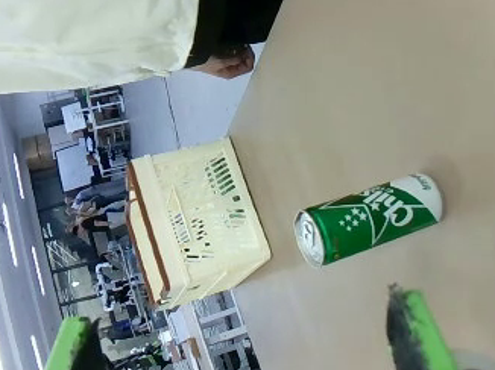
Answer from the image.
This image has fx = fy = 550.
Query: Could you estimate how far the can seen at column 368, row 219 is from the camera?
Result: 46.2 centimetres
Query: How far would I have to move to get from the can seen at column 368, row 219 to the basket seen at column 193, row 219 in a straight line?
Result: 56.0 centimetres
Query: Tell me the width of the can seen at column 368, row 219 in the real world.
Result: 5.0 centimetres
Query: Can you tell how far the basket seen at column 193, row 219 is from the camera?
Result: 98.1 centimetres
